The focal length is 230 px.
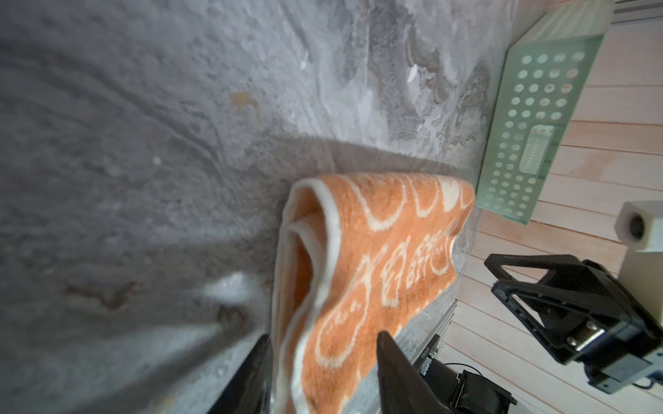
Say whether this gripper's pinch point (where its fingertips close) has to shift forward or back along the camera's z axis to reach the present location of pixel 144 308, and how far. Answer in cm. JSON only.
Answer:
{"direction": "back", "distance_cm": 2.7}

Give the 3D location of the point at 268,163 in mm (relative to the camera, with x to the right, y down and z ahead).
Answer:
(-20, -17, 84)

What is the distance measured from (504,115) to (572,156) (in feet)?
1.43

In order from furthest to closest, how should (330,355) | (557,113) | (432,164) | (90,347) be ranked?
1. (557,113)
2. (432,164)
3. (330,355)
4. (90,347)

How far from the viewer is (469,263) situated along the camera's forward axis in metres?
0.71

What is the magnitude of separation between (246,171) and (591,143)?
82.5 cm

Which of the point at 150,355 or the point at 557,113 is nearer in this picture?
the point at 150,355

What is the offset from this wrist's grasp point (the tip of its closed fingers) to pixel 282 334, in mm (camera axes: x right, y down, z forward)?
(-18, -1, 8)

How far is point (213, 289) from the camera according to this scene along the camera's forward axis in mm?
82

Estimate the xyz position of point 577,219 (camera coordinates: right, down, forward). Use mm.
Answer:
(622, 16, 570)

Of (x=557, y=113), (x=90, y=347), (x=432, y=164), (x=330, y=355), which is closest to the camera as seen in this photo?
(x=90, y=347)

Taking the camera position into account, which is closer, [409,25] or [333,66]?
[333,66]

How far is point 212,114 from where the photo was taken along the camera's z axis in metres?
0.07

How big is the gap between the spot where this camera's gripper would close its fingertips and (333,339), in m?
0.03

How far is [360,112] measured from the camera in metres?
0.11

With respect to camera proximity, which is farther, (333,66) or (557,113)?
(557,113)

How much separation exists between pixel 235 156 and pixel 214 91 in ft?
0.06

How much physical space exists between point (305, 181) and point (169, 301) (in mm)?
57

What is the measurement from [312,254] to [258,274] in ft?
0.08

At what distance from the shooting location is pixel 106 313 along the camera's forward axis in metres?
0.06

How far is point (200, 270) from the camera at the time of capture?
3.01 inches

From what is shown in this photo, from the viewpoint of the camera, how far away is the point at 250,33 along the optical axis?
67 millimetres

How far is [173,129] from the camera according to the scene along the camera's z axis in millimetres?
60

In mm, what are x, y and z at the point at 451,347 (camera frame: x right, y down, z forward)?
(413, 410, 754)

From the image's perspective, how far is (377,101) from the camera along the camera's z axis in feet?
0.40

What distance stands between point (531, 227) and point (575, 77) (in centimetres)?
49.1

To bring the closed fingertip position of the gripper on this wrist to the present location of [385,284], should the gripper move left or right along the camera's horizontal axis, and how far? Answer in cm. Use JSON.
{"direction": "right", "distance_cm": 4.3}
